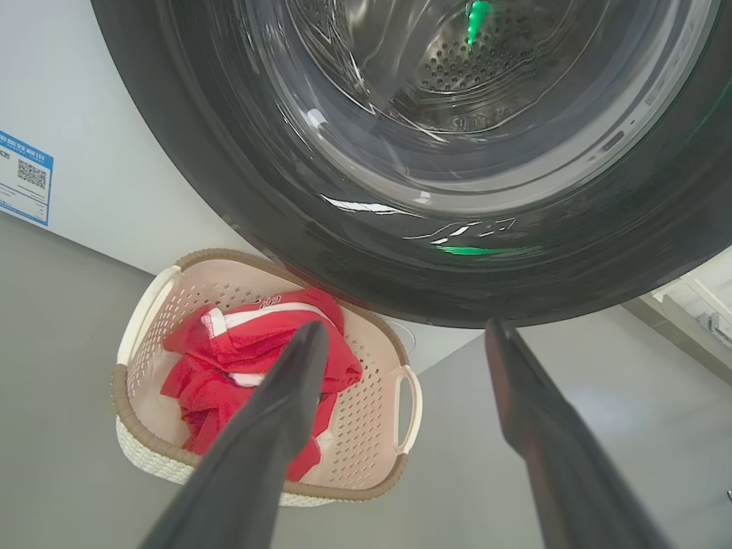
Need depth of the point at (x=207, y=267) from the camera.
0.462 m

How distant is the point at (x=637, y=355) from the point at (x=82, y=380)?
1.646 m

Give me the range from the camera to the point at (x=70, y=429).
0.421 m

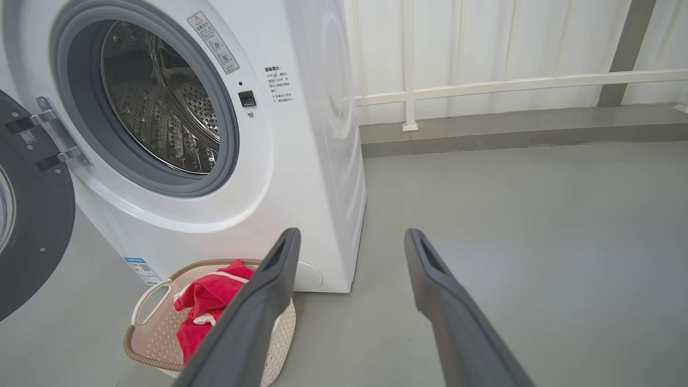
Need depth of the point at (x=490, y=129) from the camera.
1.166 m

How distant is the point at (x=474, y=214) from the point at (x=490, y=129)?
0.563 m

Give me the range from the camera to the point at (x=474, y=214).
0.829 m

